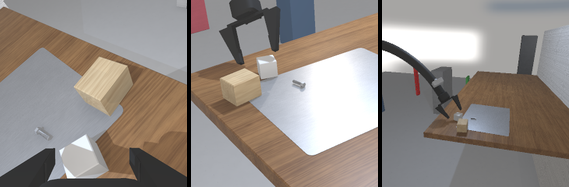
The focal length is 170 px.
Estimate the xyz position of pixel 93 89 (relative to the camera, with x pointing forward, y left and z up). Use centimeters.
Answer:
(20.4, 0.0, 0.4)

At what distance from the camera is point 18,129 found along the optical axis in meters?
0.273

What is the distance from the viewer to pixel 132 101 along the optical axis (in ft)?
0.743

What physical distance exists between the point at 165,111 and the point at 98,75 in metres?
0.092

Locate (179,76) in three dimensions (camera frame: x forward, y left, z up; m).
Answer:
(1.239, -0.622, 0.123)

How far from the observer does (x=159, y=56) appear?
4.613 feet

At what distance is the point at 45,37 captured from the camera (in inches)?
15.86

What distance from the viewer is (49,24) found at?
95.04 inches

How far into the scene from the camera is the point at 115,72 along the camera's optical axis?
20.7cm

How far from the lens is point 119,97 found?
22.4 centimetres

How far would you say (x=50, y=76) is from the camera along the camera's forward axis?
1.035ft

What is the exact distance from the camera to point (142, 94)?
0.745 ft

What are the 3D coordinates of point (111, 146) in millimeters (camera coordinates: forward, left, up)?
(204, -21, -63)
